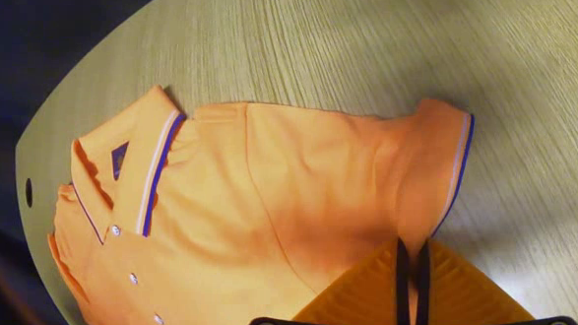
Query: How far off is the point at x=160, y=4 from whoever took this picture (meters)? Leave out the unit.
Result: 0.296
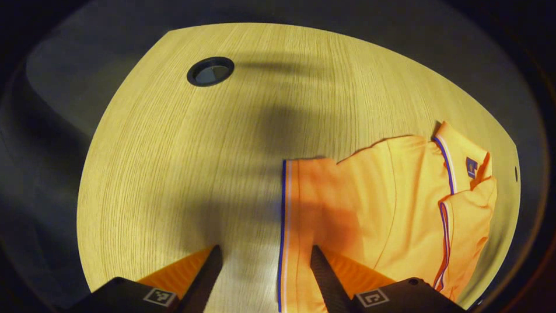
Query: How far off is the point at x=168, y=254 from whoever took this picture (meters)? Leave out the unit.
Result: 0.133
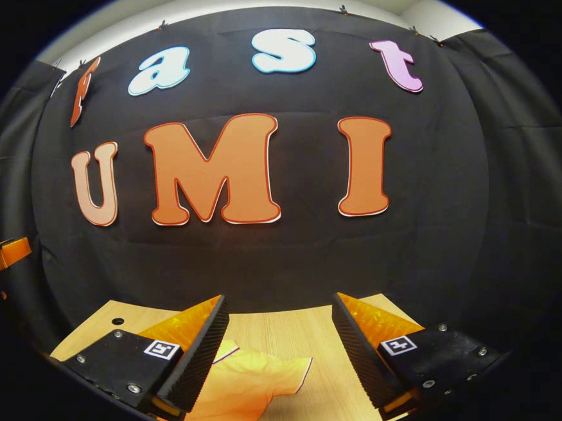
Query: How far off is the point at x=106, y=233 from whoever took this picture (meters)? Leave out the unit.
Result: 0.498
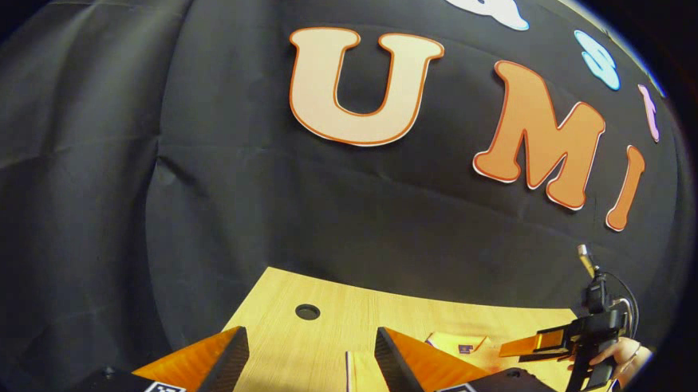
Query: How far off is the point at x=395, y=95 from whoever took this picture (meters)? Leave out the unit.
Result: 0.482
